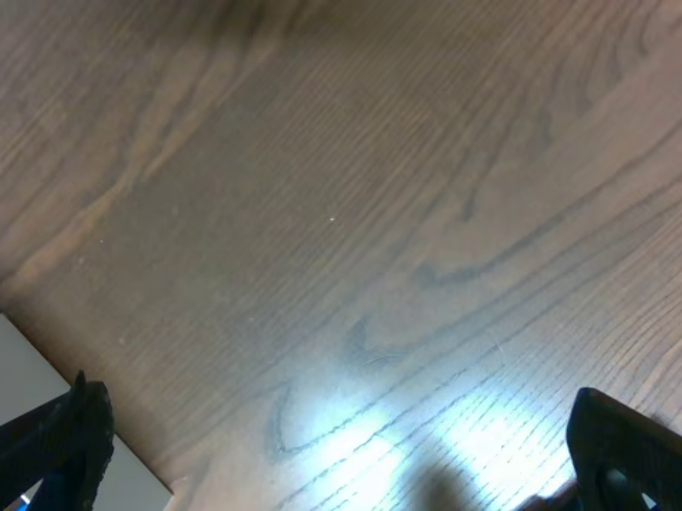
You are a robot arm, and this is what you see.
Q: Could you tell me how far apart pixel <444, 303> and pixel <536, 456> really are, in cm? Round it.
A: about 14 centimeters
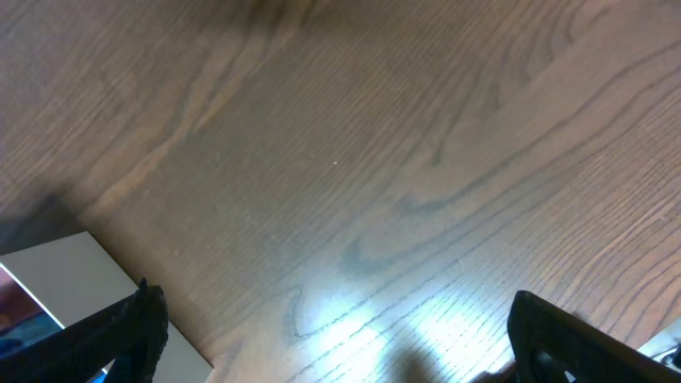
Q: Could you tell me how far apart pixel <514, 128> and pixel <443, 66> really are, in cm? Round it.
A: about 9 centimeters
